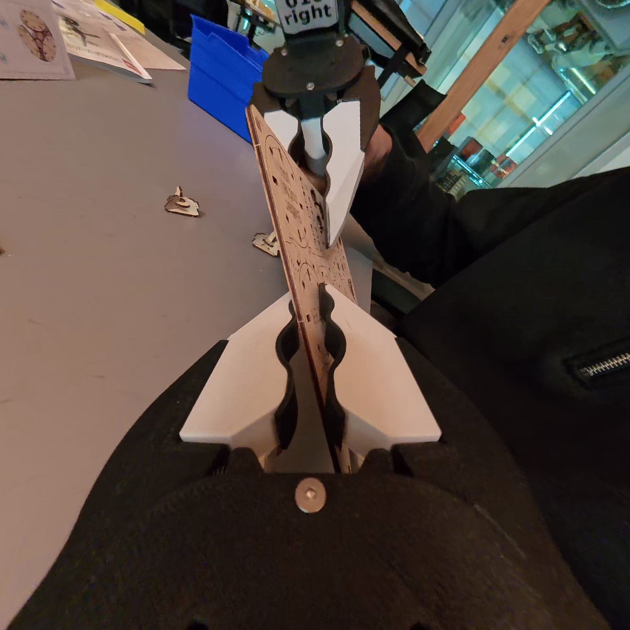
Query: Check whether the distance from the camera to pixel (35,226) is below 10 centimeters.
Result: Nope.
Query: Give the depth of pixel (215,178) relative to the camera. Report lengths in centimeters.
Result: It's about 34.7 centimeters away.
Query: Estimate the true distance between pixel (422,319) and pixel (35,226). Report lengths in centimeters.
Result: I'd say 37.6 centimeters.
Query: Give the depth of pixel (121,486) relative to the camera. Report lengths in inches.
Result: I'd estimate 2.2 inches.
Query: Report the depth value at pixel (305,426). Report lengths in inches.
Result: It's about 8.0 inches away.
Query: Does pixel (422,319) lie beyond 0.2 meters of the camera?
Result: Yep.
